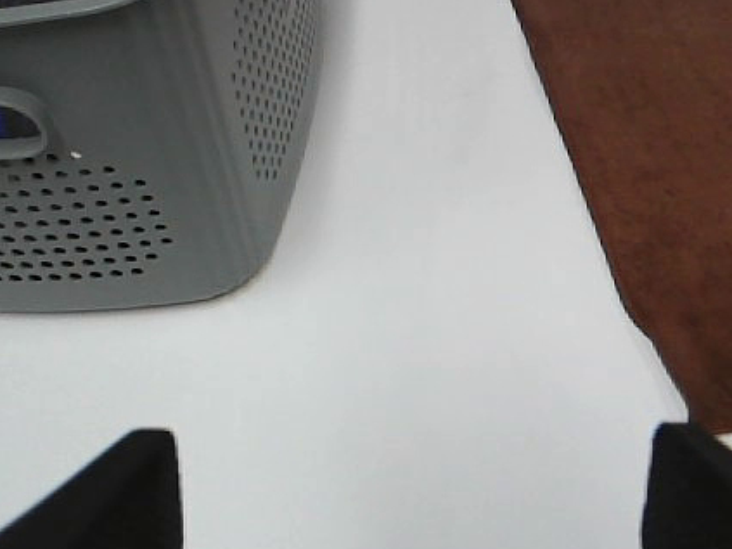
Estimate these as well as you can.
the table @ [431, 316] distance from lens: 0.44 metres
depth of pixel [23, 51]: 0.33 metres
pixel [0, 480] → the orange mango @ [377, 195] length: no orange mango visible
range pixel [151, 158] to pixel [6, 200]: 0.07 metres
